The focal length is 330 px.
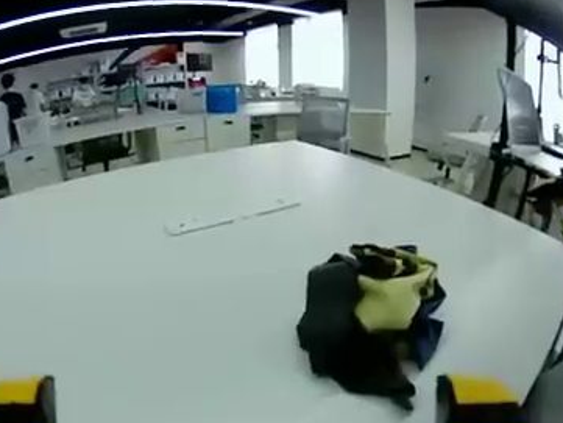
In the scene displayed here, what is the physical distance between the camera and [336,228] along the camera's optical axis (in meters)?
0.624

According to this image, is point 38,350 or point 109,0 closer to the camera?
point 38,350

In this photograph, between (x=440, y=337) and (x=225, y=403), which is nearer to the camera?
(x=225, y=403)

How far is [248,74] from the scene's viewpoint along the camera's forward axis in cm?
701.1

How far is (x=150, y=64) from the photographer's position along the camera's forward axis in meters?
5.802

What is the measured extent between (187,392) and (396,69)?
4.834 metres

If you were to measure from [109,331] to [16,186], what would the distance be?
2194 mm

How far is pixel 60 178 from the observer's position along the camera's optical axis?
6.538 feet

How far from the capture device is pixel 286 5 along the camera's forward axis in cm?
546.0

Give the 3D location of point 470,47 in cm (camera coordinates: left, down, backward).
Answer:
(-304.1, -262.2, -411.7)

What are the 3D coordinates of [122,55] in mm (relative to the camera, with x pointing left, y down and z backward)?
(3259, -3438, -5891)

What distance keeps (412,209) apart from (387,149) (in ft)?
12.475

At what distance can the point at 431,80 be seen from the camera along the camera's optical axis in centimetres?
484.9

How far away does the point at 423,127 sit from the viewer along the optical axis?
16.999ft

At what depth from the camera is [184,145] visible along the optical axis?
2478 millimetres

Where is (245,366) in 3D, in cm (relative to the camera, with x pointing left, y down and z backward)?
(3.5, 15.9, -31.3)

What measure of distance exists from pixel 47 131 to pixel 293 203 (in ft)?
7.140

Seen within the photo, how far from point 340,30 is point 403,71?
187.0cm

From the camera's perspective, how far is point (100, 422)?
0.732 ft

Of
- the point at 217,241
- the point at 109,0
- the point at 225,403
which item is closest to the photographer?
the point at 225,403

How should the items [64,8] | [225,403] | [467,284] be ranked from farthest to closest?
[64,8]
[467,284]
[225,403]

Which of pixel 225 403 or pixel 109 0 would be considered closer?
pixel 225 403

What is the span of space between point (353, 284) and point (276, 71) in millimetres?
7089
